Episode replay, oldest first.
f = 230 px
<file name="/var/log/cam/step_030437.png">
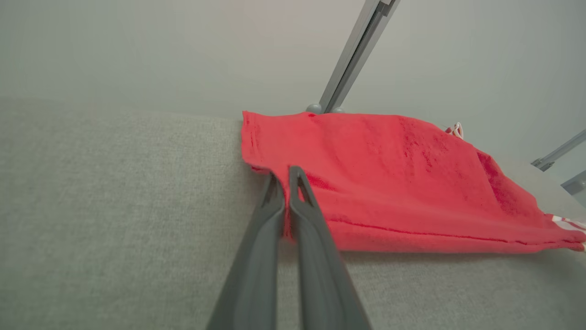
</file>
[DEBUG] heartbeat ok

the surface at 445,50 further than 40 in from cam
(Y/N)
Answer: N
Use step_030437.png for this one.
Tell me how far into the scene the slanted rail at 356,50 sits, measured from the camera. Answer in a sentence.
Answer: The camera is 19.7 in from the slanted rail at 356,50.
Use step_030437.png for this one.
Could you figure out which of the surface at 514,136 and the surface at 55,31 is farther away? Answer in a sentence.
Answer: The surface at 514,136 is more distant.
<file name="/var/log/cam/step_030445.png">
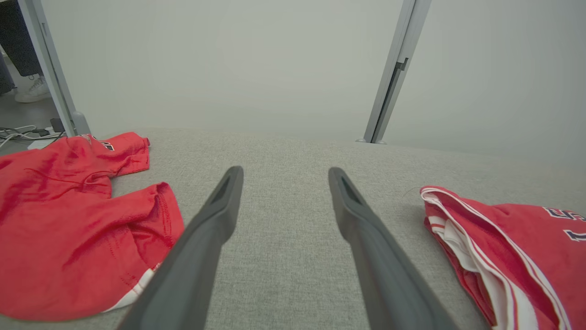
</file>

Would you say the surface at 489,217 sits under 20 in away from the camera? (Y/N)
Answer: Y
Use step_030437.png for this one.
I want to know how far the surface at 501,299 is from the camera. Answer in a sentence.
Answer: The camera is 7.1 in from the surface at 501,299.
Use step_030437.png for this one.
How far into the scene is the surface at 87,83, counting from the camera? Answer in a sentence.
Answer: The depth is 18.1 in.
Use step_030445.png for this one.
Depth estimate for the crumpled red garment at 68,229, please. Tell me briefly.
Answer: About 7.3 in.
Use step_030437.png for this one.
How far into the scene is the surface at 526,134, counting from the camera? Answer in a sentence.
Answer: It's about 30.8 in away.
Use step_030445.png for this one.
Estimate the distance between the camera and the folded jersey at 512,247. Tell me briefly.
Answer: About 7.6 in.
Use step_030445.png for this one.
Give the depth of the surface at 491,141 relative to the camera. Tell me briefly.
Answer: Around 29.3 in.
